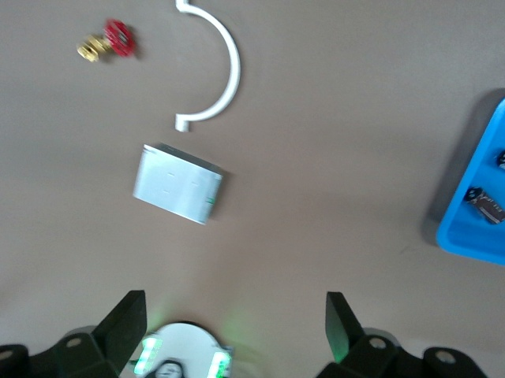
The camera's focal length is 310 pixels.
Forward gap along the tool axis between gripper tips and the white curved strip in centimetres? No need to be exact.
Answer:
33
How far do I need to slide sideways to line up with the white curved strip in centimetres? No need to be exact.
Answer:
left: 10
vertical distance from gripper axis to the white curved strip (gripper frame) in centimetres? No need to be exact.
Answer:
up: 15
